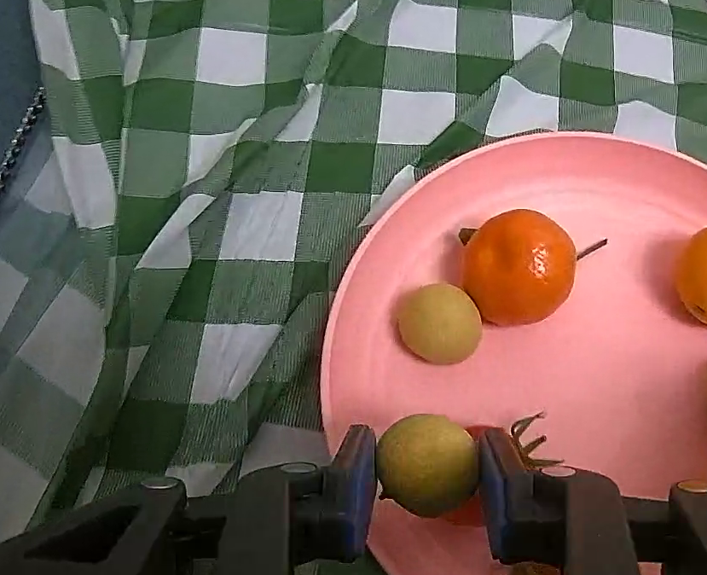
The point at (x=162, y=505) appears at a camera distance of 9.0 cm.
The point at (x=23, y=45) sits 22.5 cm from the camera.
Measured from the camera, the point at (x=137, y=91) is 26.8 cm away.
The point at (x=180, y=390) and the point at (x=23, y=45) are 15.6 cm apart.
